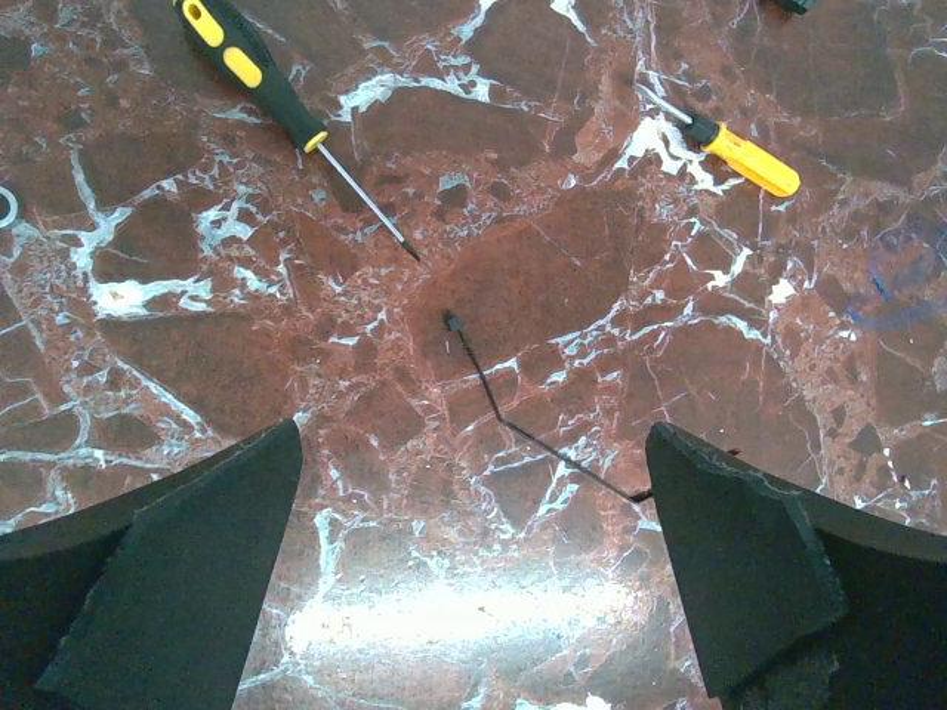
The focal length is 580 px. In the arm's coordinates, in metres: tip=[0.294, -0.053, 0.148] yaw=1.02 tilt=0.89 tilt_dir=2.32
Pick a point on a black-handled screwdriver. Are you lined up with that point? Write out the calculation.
Black-handled screwdriver: pixel (222, 33)
Where the gripper would land if lowered vertically: (367, 383)
Offset right in the picture ≈ -0.066 m
Offset up in the picture ≈ 0.159 m
Picture right, in the arm's axes = (cos(yaw), sin(yaw)) = (cos(1.02), sin(1.02)) = (0.523, 0.852)
Picture up, in the arm's axes = (-sin(yaw), cos(yaw)) = (-0.852, 0.523)
Move = offset right · picture right + offset up · picture up = -0.066 · (0.523, 0.852) + 0.159 · (-0.852, 0.523) = (-0.170, 0.027) m
New position = tip + move = (0.294, -0.053) + (-0.170, 0.027) = (0.124, -0.026) m
Length of the move = √((-0.170)² + 0.027²) = 0.172 m
Lined up (within 0.02 m)? 0.172 ≥ 0.02, so no
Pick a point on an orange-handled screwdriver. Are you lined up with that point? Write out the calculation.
Orange-handled screwdriver: pixel (747, 159)
Where the gripper would land if lowered vertically: (367, 383)
Offset right in the picture ≈ 0.233 m
Offset up in the picture ≈ 0.135 m
Picture right, in the arm's axes = (cos(yaw), sin(yaw)) = (cos(1.02), sin(1.02)) = (0.523, 0.852)
Picture up, in the arm's axes = (-sin(yaw), cos(yaw)) = (-0.852, 0.523)
Move = offset right · picture right + offset up · picture up = 0.233 · (0.523, 0.852) + 0.135 · (-0.852, 0.523) = (0.007, 0.269) m
New position = tip + move = (0.294, -0.053) + (0.007, 0.269) = (0.301, 0.216) m
Length of the move = √(0.007² + 0.269²) = 0.269 m
Lined up (within 0.02 m)? 0.269 ≥ 0.02, so no
